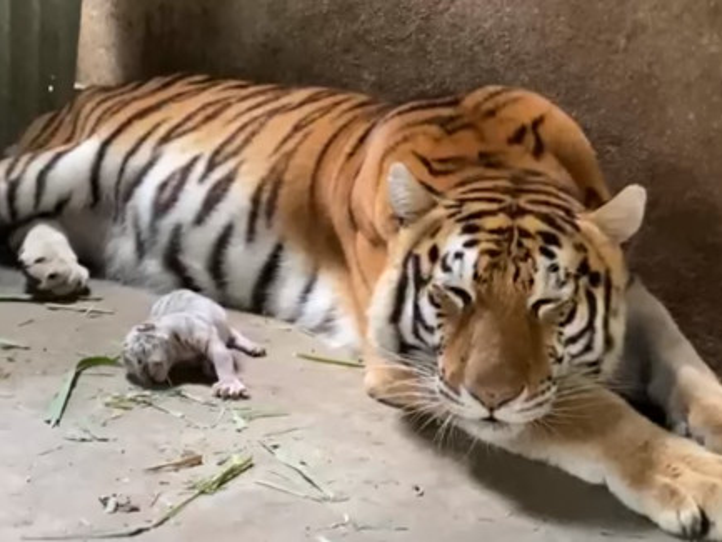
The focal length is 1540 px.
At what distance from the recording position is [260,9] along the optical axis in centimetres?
407

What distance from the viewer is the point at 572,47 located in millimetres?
3348

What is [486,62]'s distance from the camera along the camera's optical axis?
3560 mm

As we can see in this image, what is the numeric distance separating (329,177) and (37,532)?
136 cm

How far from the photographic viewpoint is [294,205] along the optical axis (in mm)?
3464

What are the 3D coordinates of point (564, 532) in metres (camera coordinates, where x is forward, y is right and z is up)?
(2.41, 0.32, -0.41)

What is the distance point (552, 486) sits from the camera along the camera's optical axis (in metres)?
2.57

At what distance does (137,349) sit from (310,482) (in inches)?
21.0

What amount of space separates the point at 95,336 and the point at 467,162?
2.81 ft

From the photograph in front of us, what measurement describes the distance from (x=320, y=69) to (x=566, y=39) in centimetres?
83

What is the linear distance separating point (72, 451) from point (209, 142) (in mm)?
1321

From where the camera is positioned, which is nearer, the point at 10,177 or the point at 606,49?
the point at 606,49

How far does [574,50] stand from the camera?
11.0 ft

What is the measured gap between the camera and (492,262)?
8.68 ft

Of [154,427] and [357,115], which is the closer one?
[154,427]

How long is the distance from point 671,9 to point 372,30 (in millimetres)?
899

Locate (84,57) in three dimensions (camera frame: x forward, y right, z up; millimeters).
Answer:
(4825, -870, 671)

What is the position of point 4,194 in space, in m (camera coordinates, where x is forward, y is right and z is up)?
(3.86, -0.90, 0.19)

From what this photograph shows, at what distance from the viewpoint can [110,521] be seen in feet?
7.62

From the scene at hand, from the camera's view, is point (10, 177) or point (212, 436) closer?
point (212, 436)

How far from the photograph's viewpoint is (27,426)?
8.78 ft

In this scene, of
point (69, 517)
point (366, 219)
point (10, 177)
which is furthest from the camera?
point (10, 177)

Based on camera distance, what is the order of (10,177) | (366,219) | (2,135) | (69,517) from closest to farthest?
(69,517)
(366,219)
(10,177)
(2,135)
